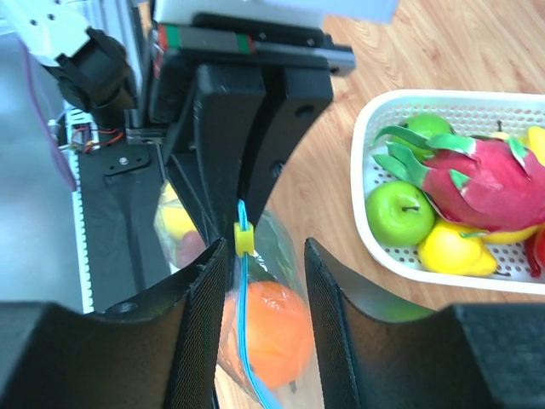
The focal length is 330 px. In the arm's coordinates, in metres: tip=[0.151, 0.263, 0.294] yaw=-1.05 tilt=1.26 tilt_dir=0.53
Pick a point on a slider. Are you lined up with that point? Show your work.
Slider: pixel (244, 239)
Going straight down, the gripper lands at: (273, 307)
Offset right in the picture: about -0.011 m
Offset up in the picture: about 0.006 m
Picture right, in the arm's axes = (cos(yaw), sin(yaw)) = (cos(-1.05), sin(-1.05)) = (0.498, -0.867)
Picture up, in the arm's axes = (-sin(yaw), cos(yaw)) = (0.867, 0.498)
Move = offset right * picture right + offset up * picture up = -0.011 * (0.498, -0.867) + 0.006 * (0.867, 0.498) = (0.000, 0.013) m
Target = tip + move = (0.151, 0.263) + (0.000, 0.013) = (0.151, 0.276) m
Distance to move = sqrt(0.000^2 + 0.013^2) = 0.013 m
Lined up (within 0.02 m)? 0.013 < 0.02, so yes
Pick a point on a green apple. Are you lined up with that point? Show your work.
Green apple: pixel (398, 213)
Going straight down, the gripper lands at: (273, 307)
Offset right in the picture: about 0.142 m
Offset up in the picture: about 0.094 m
Picture right, in the arm's axes = (cos(yaw), sin(yaw)) = (cos(-1.05), sin(-1.05)) = (0.498, -0.867)
Picture up, in the arm's axes = (-sin(yaw), cos(yaw)) = (0.867, 0.498)
Move = offset right * picture right + offset up * picture up = 0.142 * (0.498, -0.867) + 0.094 * (0.867, 0.498) = (0.152, -0.076) m
Target = tip + move = (0.151, 0.263) + (0.152, -0.076) = (0.303, 0.187) m
Distance to move = sqrt(0.152^2 + (-0.076)^2) = 0.170 m
Lined up (within 0.02 m)? 0.170 >= 0.02, so no
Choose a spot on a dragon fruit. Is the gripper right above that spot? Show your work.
Dragon fruit: pixel (477, 183)
Going straight down, the gripper lands at: (273, 307)
Offset right in the picture: about 0.193 m
Offset up in the picture: about 0.097 m
Picture right, in the arm's axes = (cos(yaw), sin(yaw)) = (cos(-1.05), sin(-1.05)) = (0.498, -0.867)
Picture up, in the arm's axes = (-sin(yaw), cos(yaw)) = (0.867, 0.498)
Move = offset right * picture right + offset up * picture up = 0.193 * (0.498, -0.867) + 0.097 * (0.867, 0.498) = (0.180, -0.119) m
Target = tip + move = (0.151, 0.263) + (0.180, -0.119) = (0.331, 0.144) m
Distance to move = sqrt(0.180^2 + (-0.119)^2) = 0.216 m
Lined up (within 0.02 m)? 0.216 >= 0.02, so no
